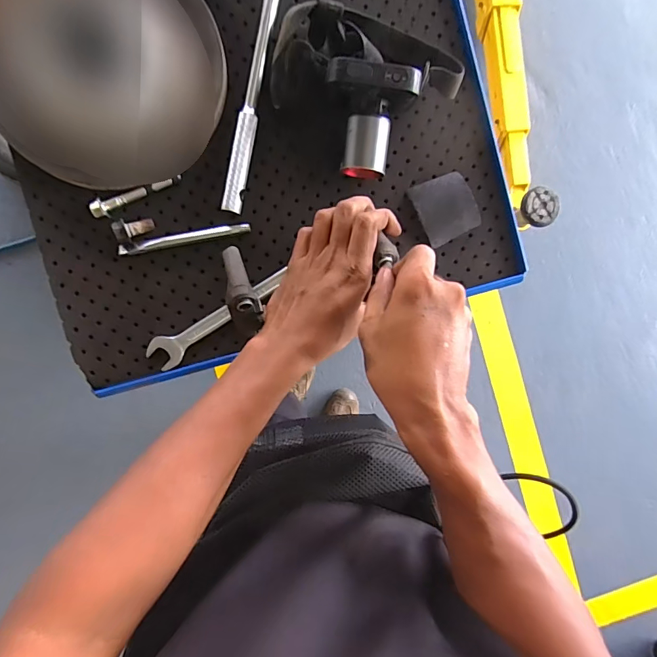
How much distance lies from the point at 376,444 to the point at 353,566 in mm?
132

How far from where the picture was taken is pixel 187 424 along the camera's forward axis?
1.125ft

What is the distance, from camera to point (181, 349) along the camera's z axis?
44.3cm

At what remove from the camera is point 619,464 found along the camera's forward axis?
1601 mm

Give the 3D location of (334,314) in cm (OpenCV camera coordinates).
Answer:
(0.6, -1.1, 38.0)

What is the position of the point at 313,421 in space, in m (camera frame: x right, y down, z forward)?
(-0.018, 0.113, 0.519)

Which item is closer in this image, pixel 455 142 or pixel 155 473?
pixel 155 473

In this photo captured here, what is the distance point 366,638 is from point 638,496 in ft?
6.034

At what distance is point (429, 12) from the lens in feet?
1.540

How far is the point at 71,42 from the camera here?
1.707 feet

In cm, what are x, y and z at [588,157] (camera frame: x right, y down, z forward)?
(88.7, -58.0, 148.5)

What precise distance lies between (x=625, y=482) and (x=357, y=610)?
70.58 inches

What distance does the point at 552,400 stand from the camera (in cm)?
153.8

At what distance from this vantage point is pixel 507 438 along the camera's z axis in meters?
1.463

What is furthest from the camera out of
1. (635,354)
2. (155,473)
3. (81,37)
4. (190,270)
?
(635,354)

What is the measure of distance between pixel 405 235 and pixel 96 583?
1.296 ft

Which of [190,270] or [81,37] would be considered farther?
[81,37]

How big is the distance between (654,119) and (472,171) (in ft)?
4.909

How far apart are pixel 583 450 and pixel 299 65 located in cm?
168.2

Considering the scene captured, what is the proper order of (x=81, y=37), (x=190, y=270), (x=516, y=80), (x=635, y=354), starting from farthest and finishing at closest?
1. (x=635, y=354)
2. (x=516, y=80)
3. (x=81, y=37)
4. (x=190, y=270)

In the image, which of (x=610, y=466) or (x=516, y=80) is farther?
(x=610, y=466)

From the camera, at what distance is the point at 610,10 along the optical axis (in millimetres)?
1553

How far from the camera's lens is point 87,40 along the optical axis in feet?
1.716
